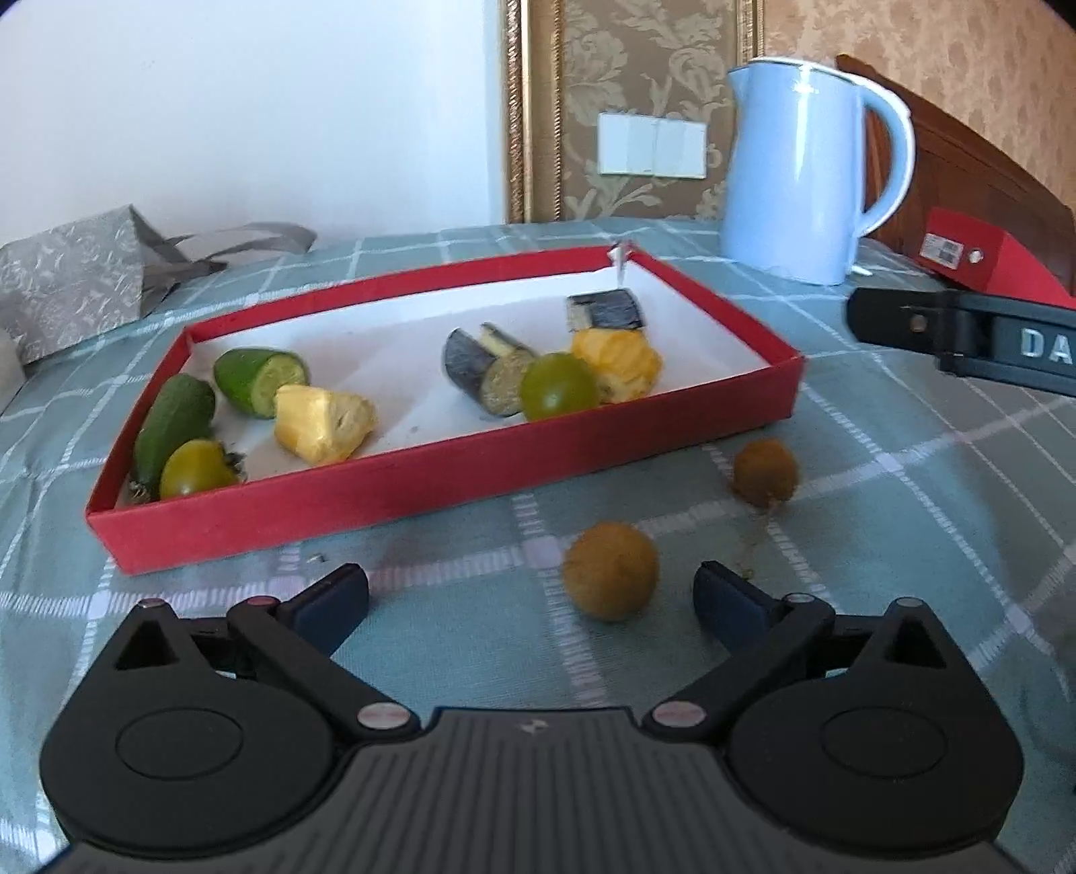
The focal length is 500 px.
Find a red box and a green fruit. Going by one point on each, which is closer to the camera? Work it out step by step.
Red box: pixel (394, 483), depth ≈ 16.6 cm
Green fruit: pixel (558, 384), depth ≈ 20.2 cm
Depths: 16.6 < 20.2
Closer: red box
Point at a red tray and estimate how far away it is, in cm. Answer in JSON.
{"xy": [438, 453], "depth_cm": 16.3}
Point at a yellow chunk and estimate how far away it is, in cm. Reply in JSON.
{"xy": [323, 426], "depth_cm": 18.6}
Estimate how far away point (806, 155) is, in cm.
37.4
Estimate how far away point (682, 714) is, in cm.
6.0
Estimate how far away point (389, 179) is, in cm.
63.9
